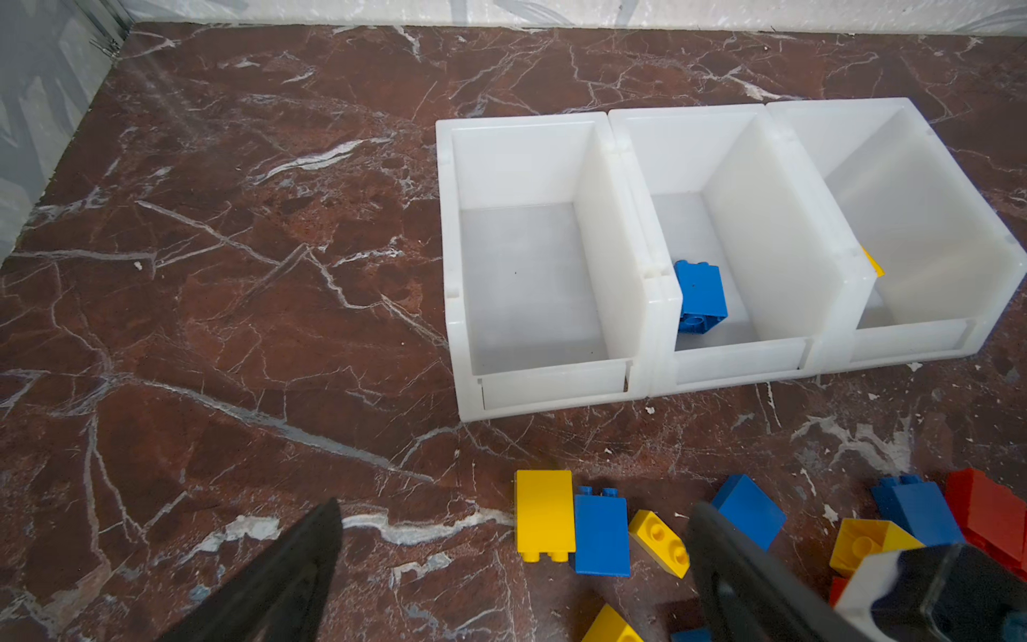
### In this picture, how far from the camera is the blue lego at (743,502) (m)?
0.221 m.

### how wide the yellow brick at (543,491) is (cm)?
3.2 cm.

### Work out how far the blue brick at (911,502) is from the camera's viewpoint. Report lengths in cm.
22.5 cm.

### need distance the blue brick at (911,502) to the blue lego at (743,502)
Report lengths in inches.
4.3 in.

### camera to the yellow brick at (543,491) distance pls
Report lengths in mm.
203 mm.

